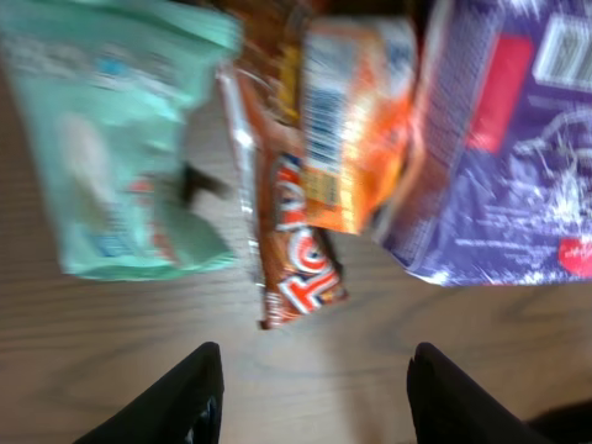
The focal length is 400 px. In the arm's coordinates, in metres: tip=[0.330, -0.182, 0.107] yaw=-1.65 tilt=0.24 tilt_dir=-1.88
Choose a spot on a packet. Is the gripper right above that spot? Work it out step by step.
Packet: at (110, 61)
Spot straight below the gripper: (263, 201)
Offset right in the picture ≈ -0.045 m
Offset up in the picture ≈ 0.060 m
Picture right, in the arm's axes = (cos(yaw), sin(yaw)) = (cos(-1.65), sin(-1.65)) = (-0.079, -0.997)
Picture up, in the arm's axes = (-sin(yaw), cos(yaw)) = (0.997, -0.079)
Move = offset right × picture right + offset up × picture up = -0.045 × (-0.079, -0.997) + 0.060 × (0.997, -0.079) = (0.063, 0.040) m
New position = tip + move = (0.330, -0.182) + (0.063, 0.040) = (0.393, -0.142) m
Length of the move = √(0.063² + 0.040²) = 0.075 m
Lined up (within 0.02 m)? 0.075 ≥ 0.02, so no
